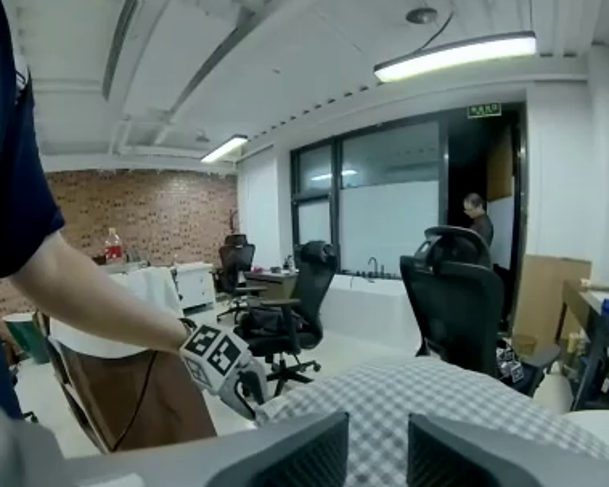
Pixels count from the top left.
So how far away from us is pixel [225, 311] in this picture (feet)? 12.8 feet.
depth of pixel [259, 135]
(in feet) I'd say 14.3 feet.
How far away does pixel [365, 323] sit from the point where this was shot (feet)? Pixel [365, 323] sits about 8.0 feet away.
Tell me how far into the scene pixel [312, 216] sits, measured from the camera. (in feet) Somewhere near 13.5 feet.
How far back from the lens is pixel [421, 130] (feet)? It's roughly 9.0 feet from the lens.
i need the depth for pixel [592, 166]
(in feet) I'd estimate 3.8 feet.
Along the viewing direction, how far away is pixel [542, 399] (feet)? It's 3.0 feet away.
